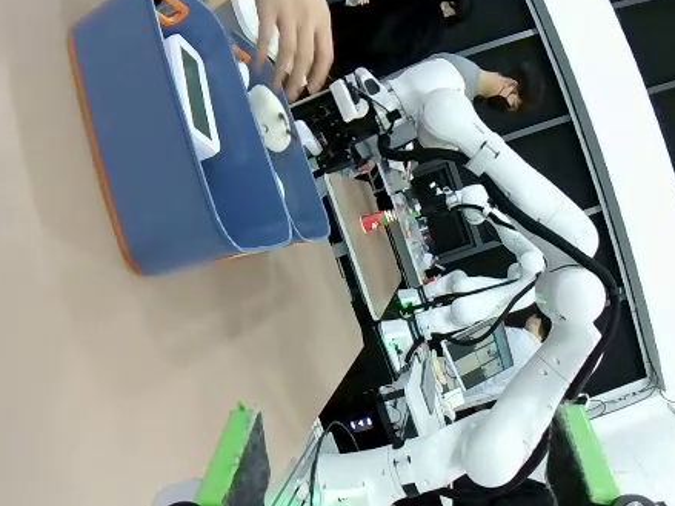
which one is more distant pixel (152, 237) or pixel (397, 40)
Answer:
Pixel (397, 40).
Pixel (174, 229) and pixel (56, 399): which is further from the camera?
Answer:
Pixel (174, 229).
What depth does the camera see pixel (99, 43) at? Use millimetres. No need to be exact.
Answer:
Approximately 437 millimeters.
What's farther from the viewpoint: pixel (303, 486) or pixel (651, 277)?
Answer:
Pixel (651, 277).
So how far is pixel (174, 229) from pixel (397, 40)? Use millimetres. No need to be exact.
Answer:
Approximately 2742 millimeters.
